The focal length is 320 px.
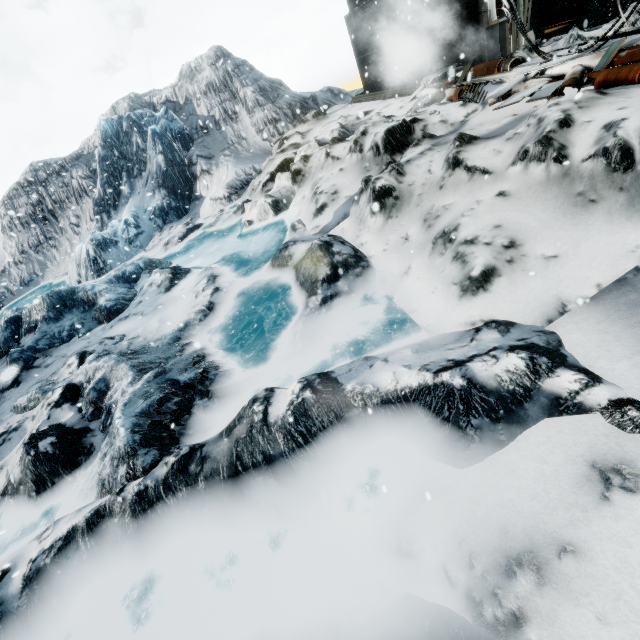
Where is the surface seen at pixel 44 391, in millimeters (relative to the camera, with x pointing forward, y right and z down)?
(6176, -5317, 1380)

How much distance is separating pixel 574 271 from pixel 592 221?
661 mm

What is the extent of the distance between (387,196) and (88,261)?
13.0m

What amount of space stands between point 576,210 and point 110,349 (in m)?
8.30

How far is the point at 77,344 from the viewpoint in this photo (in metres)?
8.01

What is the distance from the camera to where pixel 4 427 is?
238 inches

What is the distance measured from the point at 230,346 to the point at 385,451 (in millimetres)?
3553

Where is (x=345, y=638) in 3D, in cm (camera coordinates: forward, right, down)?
(226, 18, 225)

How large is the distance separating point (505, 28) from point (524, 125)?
5.26m

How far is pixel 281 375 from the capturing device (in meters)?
4.51

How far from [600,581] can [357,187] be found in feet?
23.9

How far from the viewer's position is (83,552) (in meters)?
3.49

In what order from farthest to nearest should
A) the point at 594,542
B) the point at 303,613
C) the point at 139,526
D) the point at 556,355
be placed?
the point at 139,526, the point at 556,355, the point at 303,613, the point at 594,542

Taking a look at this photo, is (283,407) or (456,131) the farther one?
(456,131)

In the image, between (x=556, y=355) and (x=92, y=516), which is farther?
(x=92, y=516)

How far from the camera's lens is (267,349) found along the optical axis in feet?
17.3

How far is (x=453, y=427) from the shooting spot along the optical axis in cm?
284

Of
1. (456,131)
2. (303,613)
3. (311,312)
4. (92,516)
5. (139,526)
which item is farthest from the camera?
(456,131)

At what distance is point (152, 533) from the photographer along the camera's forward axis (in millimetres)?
3379

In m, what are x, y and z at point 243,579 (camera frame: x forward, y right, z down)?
(2.89, -0.69, 2.34)

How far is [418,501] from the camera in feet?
8.82

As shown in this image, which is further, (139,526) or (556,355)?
(139,526)

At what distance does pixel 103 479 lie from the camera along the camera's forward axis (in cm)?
387
